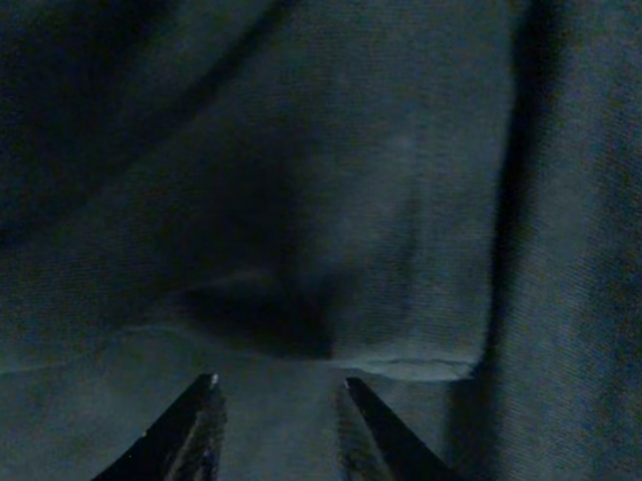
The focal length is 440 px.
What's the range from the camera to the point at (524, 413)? 11.9 centimetres
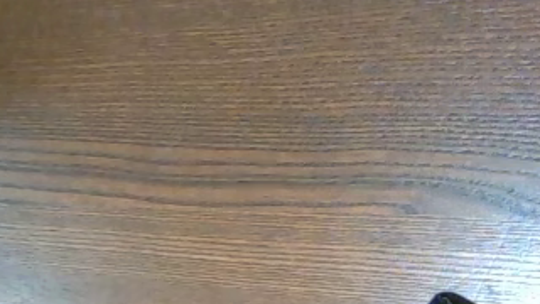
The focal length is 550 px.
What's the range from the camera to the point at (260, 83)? 24.3 centimetres
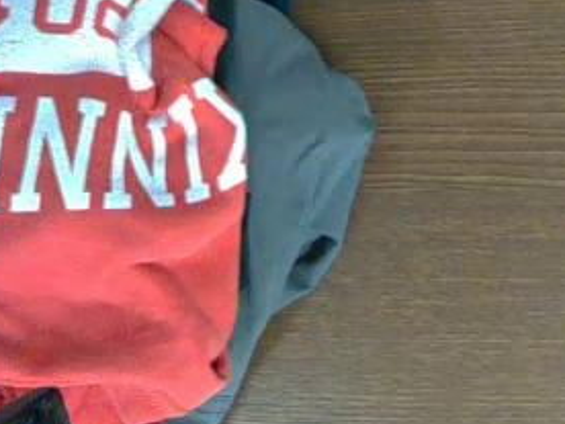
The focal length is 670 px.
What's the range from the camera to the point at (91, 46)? 24.6 centimetres
